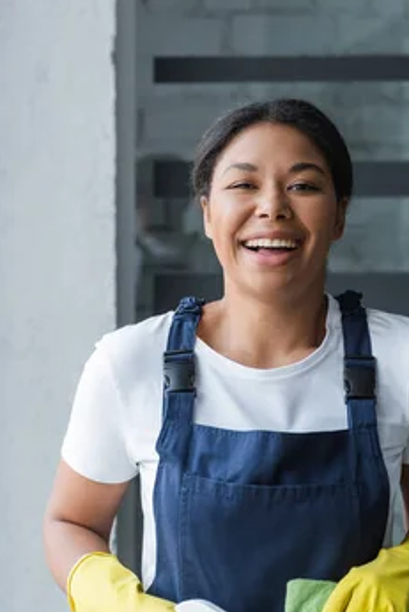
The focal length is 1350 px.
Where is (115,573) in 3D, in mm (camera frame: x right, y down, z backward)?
(-105, 319, -1589)

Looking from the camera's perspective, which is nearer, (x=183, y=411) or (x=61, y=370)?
(x=183, y=411)

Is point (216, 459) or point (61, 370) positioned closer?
point (216, 459)

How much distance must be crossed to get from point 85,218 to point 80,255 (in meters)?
0.06

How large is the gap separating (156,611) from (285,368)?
327mm

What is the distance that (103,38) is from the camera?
86.3 inches

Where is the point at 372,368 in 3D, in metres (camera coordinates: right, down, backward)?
(0.20, 0.07, -1.59)

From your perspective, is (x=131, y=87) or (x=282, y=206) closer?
(x=282, y=206)

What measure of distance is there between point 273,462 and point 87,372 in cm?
28

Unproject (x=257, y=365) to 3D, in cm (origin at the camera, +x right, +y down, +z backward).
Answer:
(6, 7, -164)

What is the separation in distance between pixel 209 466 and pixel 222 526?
73mm

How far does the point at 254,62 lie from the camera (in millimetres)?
2347

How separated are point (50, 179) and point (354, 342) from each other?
2.46 ft

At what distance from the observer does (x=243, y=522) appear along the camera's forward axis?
5.01ft

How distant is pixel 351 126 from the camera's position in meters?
2.34

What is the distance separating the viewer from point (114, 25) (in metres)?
2.19

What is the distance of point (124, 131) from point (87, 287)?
0.28m

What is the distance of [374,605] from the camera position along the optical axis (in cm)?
148

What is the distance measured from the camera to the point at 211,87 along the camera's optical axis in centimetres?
234

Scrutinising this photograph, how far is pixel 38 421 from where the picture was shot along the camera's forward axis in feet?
7.19

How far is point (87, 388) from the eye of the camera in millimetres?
1653
